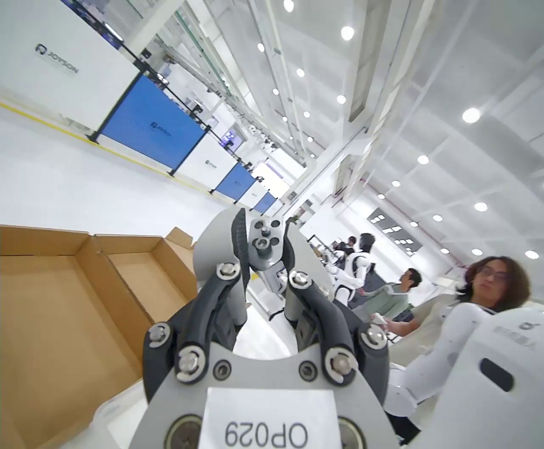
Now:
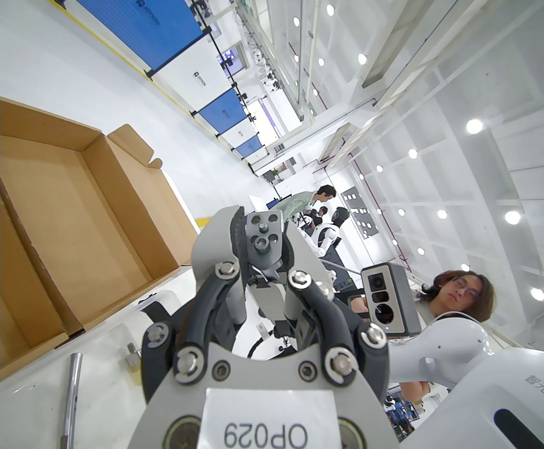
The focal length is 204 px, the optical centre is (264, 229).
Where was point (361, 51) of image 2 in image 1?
[339, 93]
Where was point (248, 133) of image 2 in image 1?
[260, 192]
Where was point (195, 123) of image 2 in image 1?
[214, 199]
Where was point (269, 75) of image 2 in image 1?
[266, 141]
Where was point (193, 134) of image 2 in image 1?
[215, 208]
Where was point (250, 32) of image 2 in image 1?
[241, 114]
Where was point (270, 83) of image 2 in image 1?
[269, 146]
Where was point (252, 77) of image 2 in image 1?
[252, 145]
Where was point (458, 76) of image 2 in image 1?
[433, 81]
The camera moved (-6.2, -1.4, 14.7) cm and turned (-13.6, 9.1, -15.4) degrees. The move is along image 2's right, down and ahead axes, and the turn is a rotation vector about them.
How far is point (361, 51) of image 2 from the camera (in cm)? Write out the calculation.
In image 1: (339, 93)
Lens distortion: too large to triangulate
Estimated depth ~ 413.4 cm
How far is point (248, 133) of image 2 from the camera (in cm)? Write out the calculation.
In image 1: (260, 192)
Lens distortion: small
Corrected for the turn = (260, 192) rotated by (13.6, -9.1, 15.4) degrees = (244, 134)
Parallax in x = 244 - 248 = -4 px, too small to triangulate
Estimated depth ~ 537.0 cm
